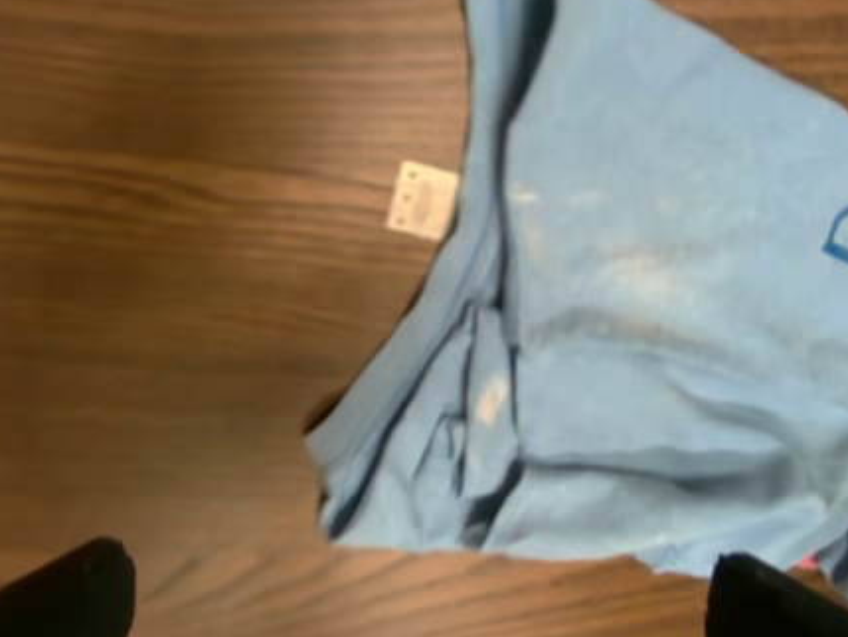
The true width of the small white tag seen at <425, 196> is 0.023 metres.
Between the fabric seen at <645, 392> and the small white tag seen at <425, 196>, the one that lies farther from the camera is the fabric.
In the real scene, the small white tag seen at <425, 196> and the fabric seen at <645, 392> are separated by 0.131 metres, point to point.
